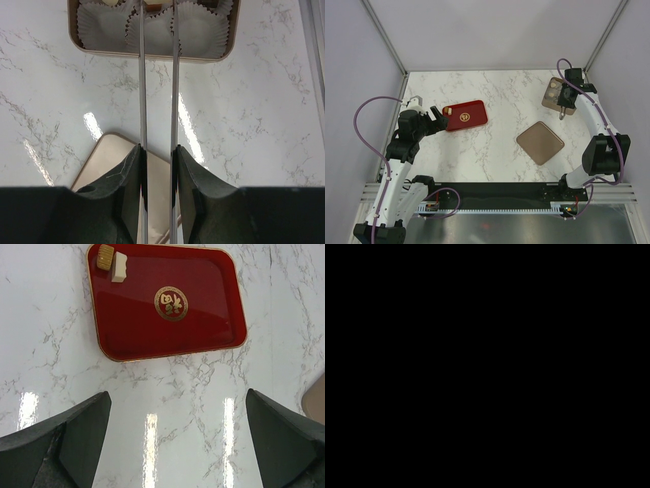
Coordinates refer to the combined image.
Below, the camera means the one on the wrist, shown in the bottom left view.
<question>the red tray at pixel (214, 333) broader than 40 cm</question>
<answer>Nope</answer>
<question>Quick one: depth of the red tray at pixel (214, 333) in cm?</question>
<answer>40.9</answer>
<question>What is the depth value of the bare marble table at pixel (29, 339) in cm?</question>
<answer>30.2</answer>
